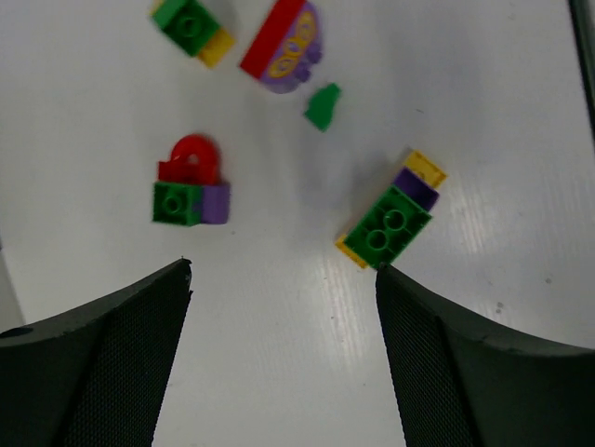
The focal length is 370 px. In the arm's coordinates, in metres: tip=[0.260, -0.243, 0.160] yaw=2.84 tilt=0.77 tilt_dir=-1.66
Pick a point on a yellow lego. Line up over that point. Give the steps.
Yellow lego: at (418, 162)
Spot straight below the gripper: (328, 223)
Error right in the picture ≈ 0.068 m
Error up in the picture ≈ 0.050 m
Picture right, in the arm's axes = (cos(yaw), sin(yaw)) = (cos(2.84), sin(2.84)) = (-0.955, 0.297)
Picture up, in the arm's axes = (-sin(yaw), cos(yaw)) = (-0.297, -0.955)
Move = error right × picture right + error up × picture up = 0.068 × (-0.955, 0.297) + 0.050 × (-0.297, -0.955) = (-0.080, -0.028) m
Goal = tip + move = (0.260, -0.243) + (-0.080, -0.028) = (0.180, -0.271) m
Distance to move = √((-0.080)² + (-0.028)²) = 0.085 m
Lined up to begin with (within 0.02 m)? 0.085 ≥ 0.02, so no
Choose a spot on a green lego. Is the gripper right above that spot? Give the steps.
Green lego: at (393, 223)
Spot straight below the gripper: (328, 223)
Error right in the picture ≈ 0.048 m
Error up in the picture ≈ 0.010 m
Picture right, in the arm's axes = (cos(yaw), sin(yaw)) = (cos(2.84), sin(2.84)) = (-0.955, 0.297)
Picture up, in the arm's axes = (-sin(yaw), cos(yaw)) = (-0.297, -0.955)
Move = error right × picture right + error up × picture up = 0.048 × (-0.955, 0.297) + 0.010 × (-0.297, -0.955) = (-0.049, 0.005) m
Goal = tip + move = (0.260, -0.243) + (-0.049, 0.005) = (0.211, -0.238) m
Distance to move = √((-0.049)² + 0.005²) = 0.049 m
Lined up (within 0.02 m)? 0.049 ≥ 0.02, so no
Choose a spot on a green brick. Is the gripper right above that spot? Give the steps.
Green brick: at (182, 19)
Spot straight below the gripper: (328, 223)
Error right in the picture ≈ -0.093 m
Error up in the picture ≈ 0.141 m
Picture right, in the arm's axes = (cos(yaw), sin(yaw)) = (cos(2.84), sin(2.84)) = (-0.955, 0.297)
Picture up, in the arm's axes = (-sin(yaw), cos(yaw)) = (-0.297, -0.955)
Move = error right × picture right + error up × picture up = -0.093 × (-0.955, 0.297) + 0.141 × (-0.297, -0.955) = (0.047, -0.162) m
Goal = tip + move = (0.260, -0.243) + (0.047, -0.162) = (0.307, -0.405) m
Distance to move = √(0.047² + (-0.162)²) = 0.169 m
Lined up (within 0.02 m)? 0.169 ≥ 0.02, so no
